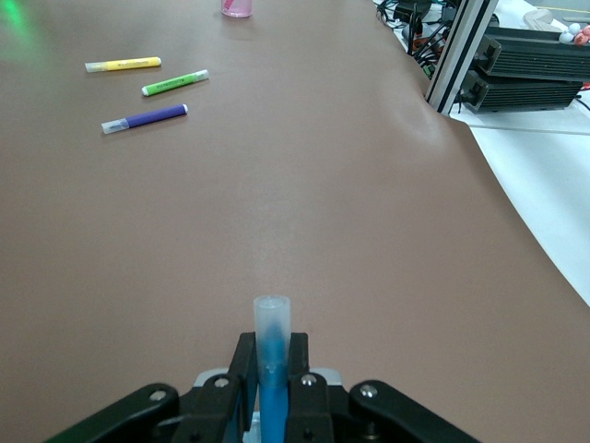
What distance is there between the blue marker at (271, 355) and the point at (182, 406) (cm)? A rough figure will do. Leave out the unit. 4
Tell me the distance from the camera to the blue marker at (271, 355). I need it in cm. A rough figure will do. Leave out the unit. 15
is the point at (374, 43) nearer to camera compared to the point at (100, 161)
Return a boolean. false
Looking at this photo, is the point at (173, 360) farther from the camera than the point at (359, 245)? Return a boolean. false
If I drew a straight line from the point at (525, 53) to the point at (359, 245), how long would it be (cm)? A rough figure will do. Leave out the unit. 55
